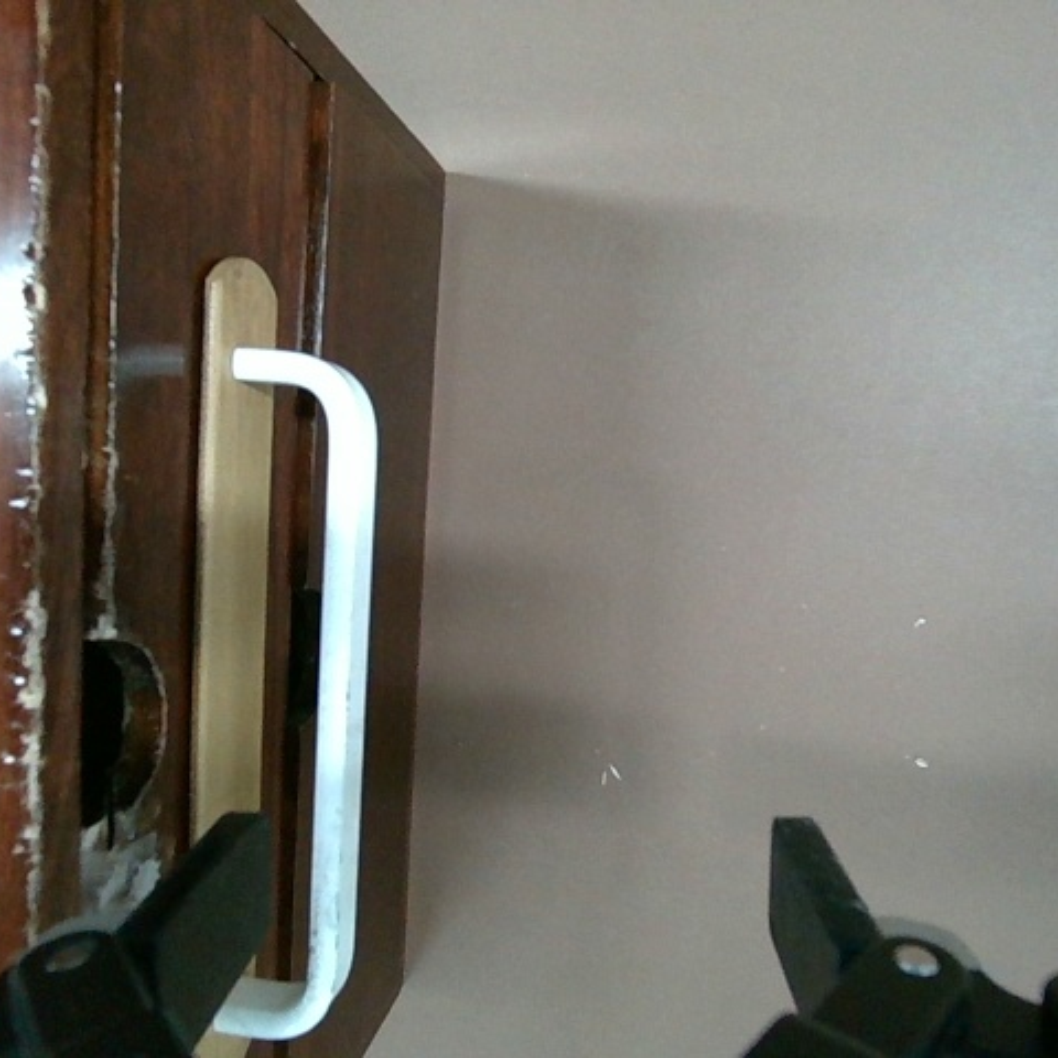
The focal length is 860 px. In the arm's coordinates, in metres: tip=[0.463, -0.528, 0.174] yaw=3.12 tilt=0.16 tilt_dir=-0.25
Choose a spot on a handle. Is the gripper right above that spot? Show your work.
Handle: at (261, 1008)
Spot straight below the gripper: (617, 668)
Offset right in the image ≈ -0.070 m
Offset up in the image ≈ -0.051 m
Image right, in the arm's axes = (cos(yaw), sin(yaw)) = (cos(3.12), sin(3.12)) = (-1.000, 0.022)
Image up, in the arm's axes = (-sin(yaw), cos(yaw)) = (-0.022, -1.000)
Move = offset right · image right + offset up · image up = -0.070 · (-1.000, 0.022) + (-0.051) · (-0.022, -1.000) = (0.071, 0.049) m
Target = tip + move = (0.463, -0.528) + (0.071, 0.049) = (0.534, -0.479) m
Length of the move = √(0.071² + 0.049²) = 0.086 m
Lined up (within 0.02 m)? 0.086 ≥ 0.02, so no
